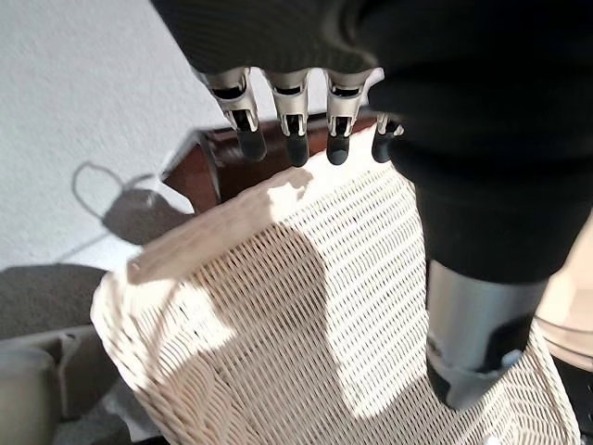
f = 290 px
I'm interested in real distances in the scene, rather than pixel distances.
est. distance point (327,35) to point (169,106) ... 67.0 cm
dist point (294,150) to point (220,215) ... 6.5 cm
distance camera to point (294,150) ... 16.8 cm
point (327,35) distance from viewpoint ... 6.1 cm
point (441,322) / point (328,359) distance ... 21.0 cm
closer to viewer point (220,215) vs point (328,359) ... point (220,215)
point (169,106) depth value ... 61.6 cm
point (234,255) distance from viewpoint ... 23.7 cm
